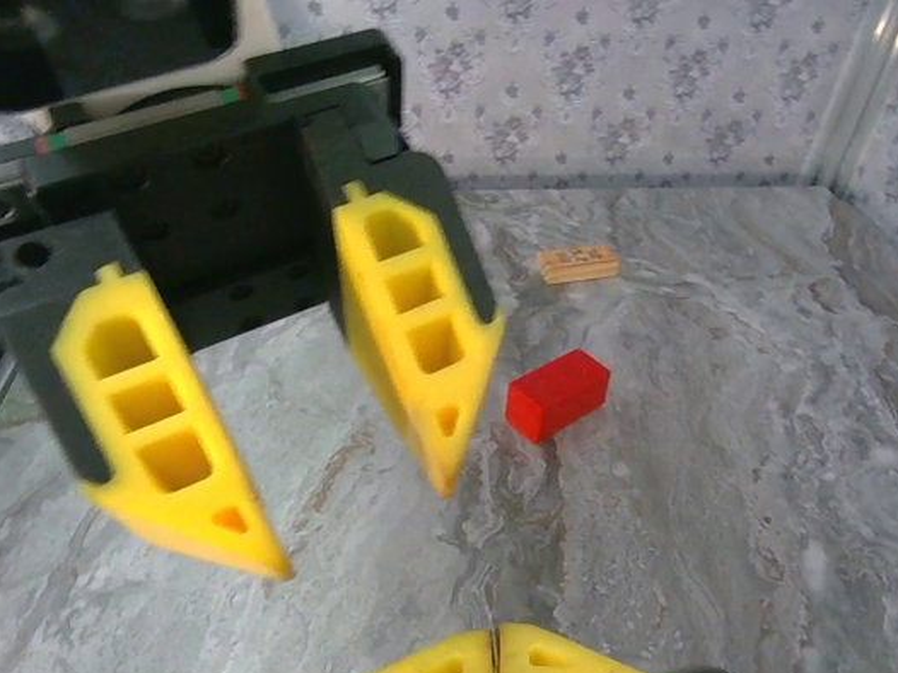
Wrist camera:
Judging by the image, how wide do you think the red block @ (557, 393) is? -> 0.040 m
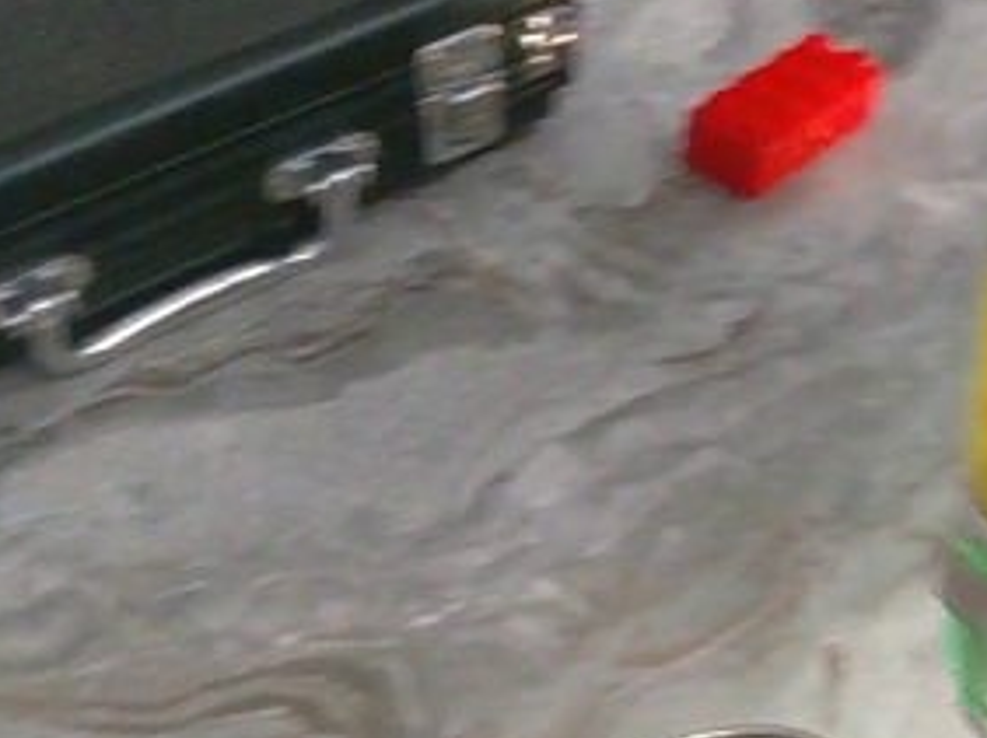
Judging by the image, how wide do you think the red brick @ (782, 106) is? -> 0.036 m
